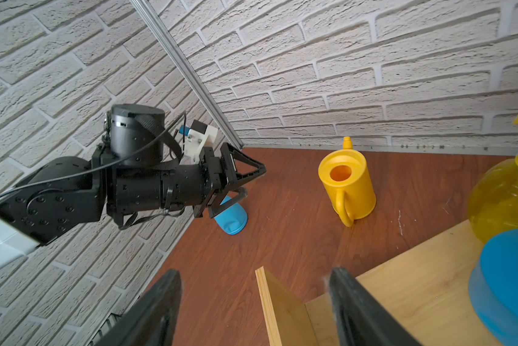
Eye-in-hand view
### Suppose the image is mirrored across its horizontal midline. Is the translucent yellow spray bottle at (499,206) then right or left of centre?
right

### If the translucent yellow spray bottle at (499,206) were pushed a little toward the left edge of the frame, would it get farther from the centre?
no

